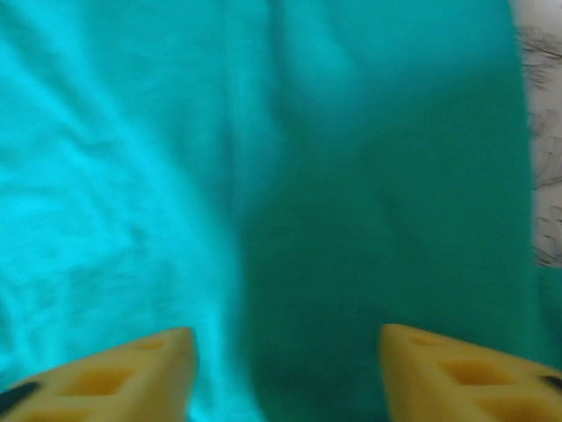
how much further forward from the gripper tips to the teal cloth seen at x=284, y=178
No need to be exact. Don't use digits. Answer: two inches
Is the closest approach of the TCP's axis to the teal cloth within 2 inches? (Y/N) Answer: Y
